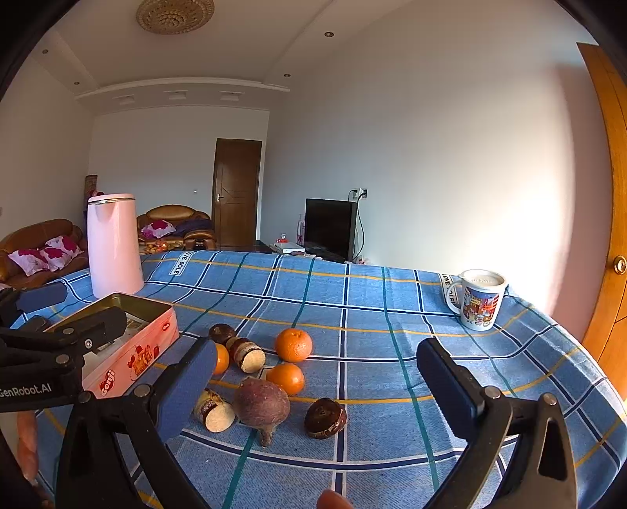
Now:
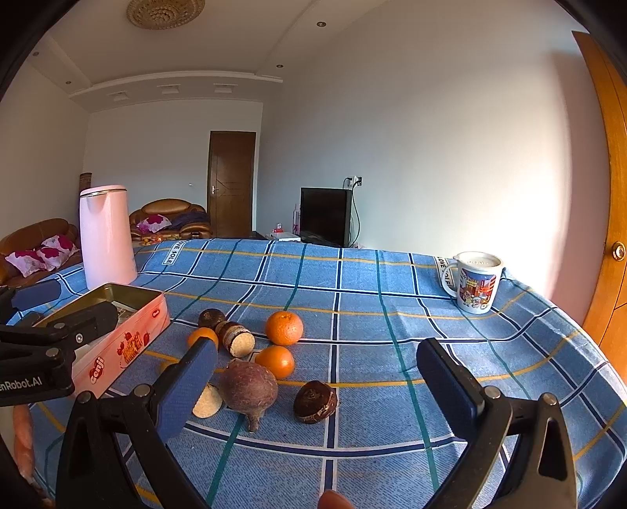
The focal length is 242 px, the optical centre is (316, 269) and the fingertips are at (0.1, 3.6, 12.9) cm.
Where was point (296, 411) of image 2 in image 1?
[307, 427]
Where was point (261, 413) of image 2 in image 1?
[273, 429]
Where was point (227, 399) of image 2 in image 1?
[240, 415]
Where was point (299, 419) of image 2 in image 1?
[309, 435]
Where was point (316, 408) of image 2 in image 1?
[327, 425]
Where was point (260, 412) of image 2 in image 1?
[272, 428]
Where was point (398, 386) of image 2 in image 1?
[403, 403]
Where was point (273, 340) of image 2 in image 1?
[283, 357]
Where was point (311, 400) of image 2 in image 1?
[322, 417]
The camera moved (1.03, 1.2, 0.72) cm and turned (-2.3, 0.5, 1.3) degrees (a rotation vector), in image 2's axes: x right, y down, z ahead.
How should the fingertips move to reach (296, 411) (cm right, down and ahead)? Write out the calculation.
Match in image 1: (307, 427)
Lens distortion: too large to triangulate
Depth by eye ≈ 17.3 cm
Right of the camera ≈ -1.7 cm
Down from the camera ≈ 11.7 cm
From the fingertips = (right, down, depth) − fingertips = (-1.7, 11.7, 17.3) − (0.1, 3.6, 12.9) = (-1.8, 8.1, 4.4) cm
Between the fingers? no
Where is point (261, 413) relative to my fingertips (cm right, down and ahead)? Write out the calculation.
Match in image 1: (273, 429)
Lens distortion: too large to triangulate
Depth by eye ≈ 18.2 cm
Right of the camera ≈ -4.9 cm
Down from the camera ≈ 12.7 cm
From the fingertips = (right, down, depth) − fingertips = (-4.9, 12.7, 18.2) − (0.1, 3.6, 12.9) = (-5.0, 9.1, 5.3) cm
Between the fingers? no
